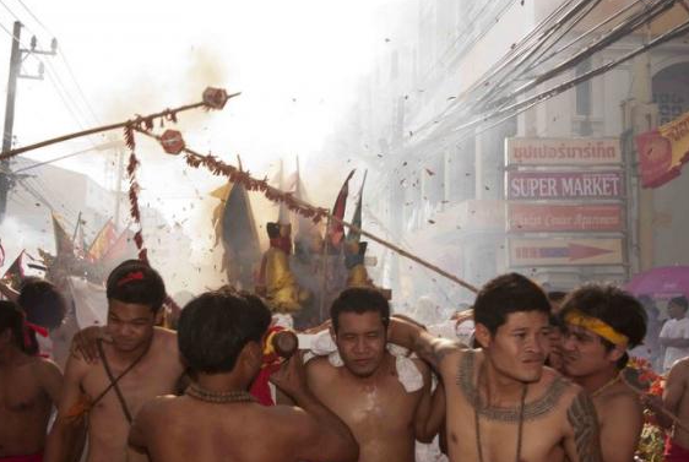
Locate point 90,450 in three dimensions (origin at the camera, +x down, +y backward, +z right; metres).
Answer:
(1.11, -4.31, -1.29)

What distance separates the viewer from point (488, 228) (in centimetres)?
3069

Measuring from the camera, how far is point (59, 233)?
14.0m

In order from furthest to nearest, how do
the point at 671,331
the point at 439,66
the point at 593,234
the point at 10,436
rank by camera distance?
the point at 439,66, the point at 593,234, the point at 671,331, the point at 10,436

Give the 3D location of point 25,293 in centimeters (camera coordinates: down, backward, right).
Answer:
(54, -730, -274)

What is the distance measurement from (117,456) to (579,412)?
226 cm

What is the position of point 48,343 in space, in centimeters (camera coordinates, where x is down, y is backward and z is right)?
(100, -753, -262)

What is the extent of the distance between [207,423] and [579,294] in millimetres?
2090

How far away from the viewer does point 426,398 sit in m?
4.40

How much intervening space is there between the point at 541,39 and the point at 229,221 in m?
5.36

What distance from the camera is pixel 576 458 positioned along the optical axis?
338 cm

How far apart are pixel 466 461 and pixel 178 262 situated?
59.7 feet

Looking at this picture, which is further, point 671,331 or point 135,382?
point 671,331

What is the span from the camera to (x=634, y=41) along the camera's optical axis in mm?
25475

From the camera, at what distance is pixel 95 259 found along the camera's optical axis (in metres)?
16.8

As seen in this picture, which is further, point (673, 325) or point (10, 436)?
point (673, 325)

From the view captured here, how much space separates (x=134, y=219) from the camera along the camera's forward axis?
7.14 metres

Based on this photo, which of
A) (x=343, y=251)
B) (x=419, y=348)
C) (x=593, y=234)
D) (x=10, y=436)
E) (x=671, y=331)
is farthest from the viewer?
(x=593, y=234)

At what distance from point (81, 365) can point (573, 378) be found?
2.45m

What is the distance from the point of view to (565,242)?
2541 centimetres

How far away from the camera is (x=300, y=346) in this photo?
6195mm

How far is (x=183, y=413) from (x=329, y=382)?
61.5 inches
